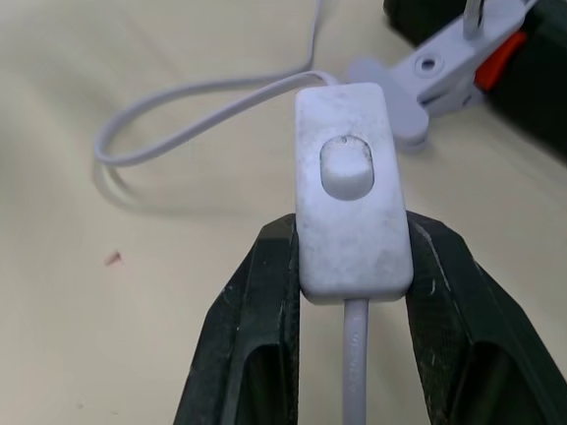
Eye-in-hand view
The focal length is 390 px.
Query: Width across the switch, please. A rough figure will do.
Result: Approximately 0.01 m
